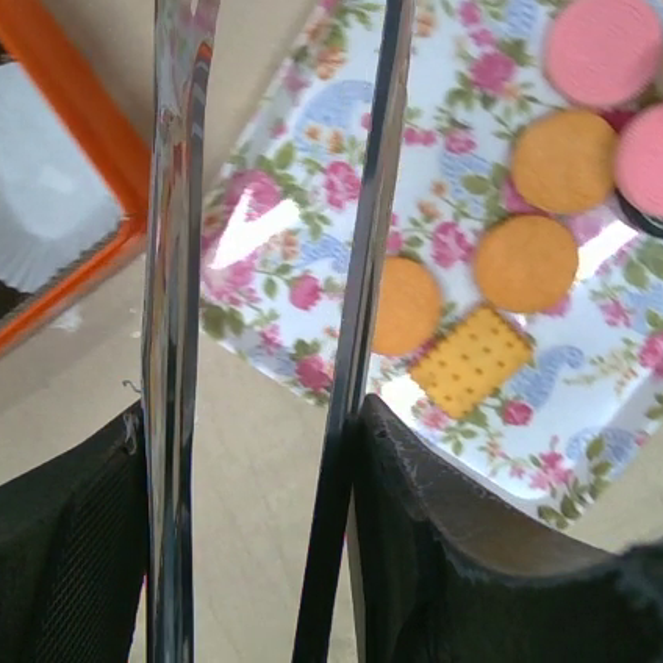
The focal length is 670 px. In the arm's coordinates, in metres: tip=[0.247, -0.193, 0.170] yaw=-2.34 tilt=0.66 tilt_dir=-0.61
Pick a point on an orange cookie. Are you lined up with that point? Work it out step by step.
Orange cookie: pixel (410, 304)
Where the gripper would land if lowered straight down: (326, 289)
Offset right in the picture ≈ 0.036 m
Offset up in the picture ≈ -0.004 m
Picture right, in the arm's axes = (cos(yaw), sin(yaw)) = (cos(-2.34), sin(-2.34)) = (-0.696, -0.718)
Picture up, in the arm's axes = (-sin(yaw), cos(yaw)) = (0.718, -0.696)
Move = offset right × picture right + offset up × picture up = 0.036 × (-0.696, -0.718) + (-0.004) × (0.718, -0.696) = (-0.028, -0.023) m
Target = tip + move = (0.247, -0.193) + (-0.028, -0.023) = (0.219, -0.216) m
Length of the move = √((-0.028)² + (-0.023)²) = 0.036 m
Lined up (within 0.02 m)? 0.036 ≥ 0.02, so no
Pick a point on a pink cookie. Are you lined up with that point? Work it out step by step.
Pink cookie: pixel (607, 36)
Where the gripper would land if lowered straight down: (326, 289)
Offset right in the picture ≈ 0.109 m
Offset up in the picture ≈ 0.104 m
Picture right, in the arm's axes = (cos(yaw), sin(yaw)) = (cos(-2.34), sin(-2.34)) = (-0.696, -0.718)
Picture up, in the arm's axes = (-sin(yaw), cos(yaw)) = (0.718, -0.696)
Move = offset right × picture right + offset up × picture up = 0.109 × (-0.696, -0.718) + 0.104 × (0.718, -0.696) = (-0.001, -0.151) m
Target = tip + move = (0.247, -0.193) + (-0.001, -0.151) = (0.246, -0.344) m
Length of the move = √((-0.001)² + (-0.151)²) = 0.151 m
Lined up (within 0.02 m)? 0.151 ≥ 0.02, so no
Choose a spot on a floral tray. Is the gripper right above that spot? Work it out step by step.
Floral tray: pixel (630, 338)
Where the gripper would land if lowered straight down: (326, 289)
Offset right in the picture ≈ 0.132 m
Offset up in the picture ≈ -0.018 m
Picture right, in the arm's axes = (cos(yaw), sin(yaw)) = (cos(-2.34), sin(-2.34)) = (-0.696, -0.718)
Picture up, in the arm's axes = (-sin(yaw), cos(yaw)) = (0.718, -0.696)
Move = offset right × picture right + offset up × picture up = 0.132 × (-0.696, -0.718) + (-0.018) × (0.718, -0.696) = (-0.105, -0.082) m
Target = tip + move = (0.247, -0.193) + (-0.105, -0.082) = (0.142, -0.275) m
Length of the move = √((-0.105)² + (-0.082)²) = 0.133 m
Lined up (within 0.02 m)? 0.133 ≥ 0.02, so no
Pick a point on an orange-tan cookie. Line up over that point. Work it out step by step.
Orange-tan cookie: pixel (524, 263)
Where the gripper would land if lowered straight down: (326, 289)
Offset right in the picture ≈ 0.083 m
Offset up in the picture ≈ 0.015 m
Picture right, in the arm's axes = (cos(yaw), sin(yaw)) = (cos(-2.34), sin(-2.34)) = (-0.696, -0.718)
Picture up, in the arm's axes = (-sin(yaw), cos(yaw)) = (0.718, -0.696)
Move = offset right × picture right + offset up × picture up = 0.083 × (-0.696, -0.718) + 0.015 × (0.718, -0.696) = (-0.047, -0.070) m
Target = tip + move = (0.247, -0.193) + (-0.047, -0.070) = (0.200, -0.263) m
Length of the move = √((-0.047)² + (-0.070)²) = 0.084 m
Lined up before moving (within 0.02 m)? 0.084 ≥ 0.02, so no
